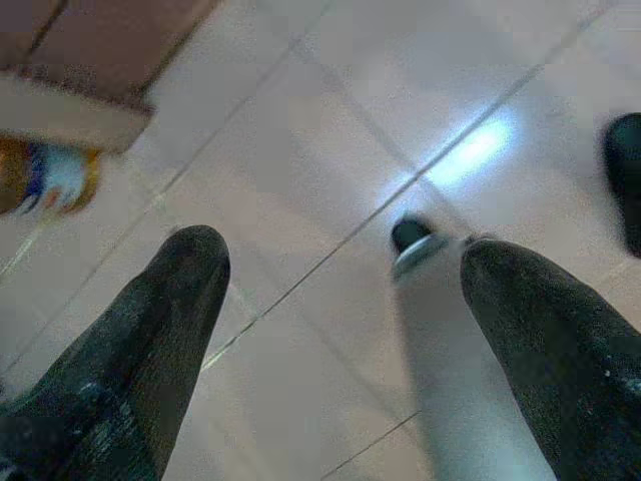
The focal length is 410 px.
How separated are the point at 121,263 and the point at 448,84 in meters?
0.662

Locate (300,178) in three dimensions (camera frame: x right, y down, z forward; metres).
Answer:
(-0.038, -0.098, 0.664)

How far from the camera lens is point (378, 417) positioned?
67.1cm

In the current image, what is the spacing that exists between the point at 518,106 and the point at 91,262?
0.813 metres

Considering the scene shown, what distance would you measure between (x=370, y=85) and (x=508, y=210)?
0.926 feet

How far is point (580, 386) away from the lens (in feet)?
0.206

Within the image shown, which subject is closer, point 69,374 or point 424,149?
point 69,374

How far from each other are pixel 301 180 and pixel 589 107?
0.431m

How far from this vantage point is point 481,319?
0.316ft

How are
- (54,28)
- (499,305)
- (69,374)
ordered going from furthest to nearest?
(54,28)
(499,305)
(69,374)

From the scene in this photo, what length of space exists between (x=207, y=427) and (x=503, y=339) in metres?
0.817

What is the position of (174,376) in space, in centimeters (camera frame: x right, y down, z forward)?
(-2.7, 2.5, 7.1)

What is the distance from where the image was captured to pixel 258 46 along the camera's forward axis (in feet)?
2.154

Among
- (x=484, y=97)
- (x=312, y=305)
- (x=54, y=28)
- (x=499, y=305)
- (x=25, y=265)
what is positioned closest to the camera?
(x=499, y=305)

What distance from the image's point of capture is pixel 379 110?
2.029 ft

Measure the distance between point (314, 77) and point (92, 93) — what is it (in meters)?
0.335

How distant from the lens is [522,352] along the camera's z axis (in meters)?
0.078

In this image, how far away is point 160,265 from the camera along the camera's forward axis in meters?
0.080

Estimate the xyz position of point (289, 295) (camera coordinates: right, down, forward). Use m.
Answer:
(-0.059, 0.099, 0.698)

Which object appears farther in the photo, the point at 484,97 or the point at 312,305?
the point at 312,305

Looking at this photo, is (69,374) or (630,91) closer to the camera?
(69,374)

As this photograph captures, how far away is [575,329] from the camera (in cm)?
6.4

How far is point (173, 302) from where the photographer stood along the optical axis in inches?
2.76
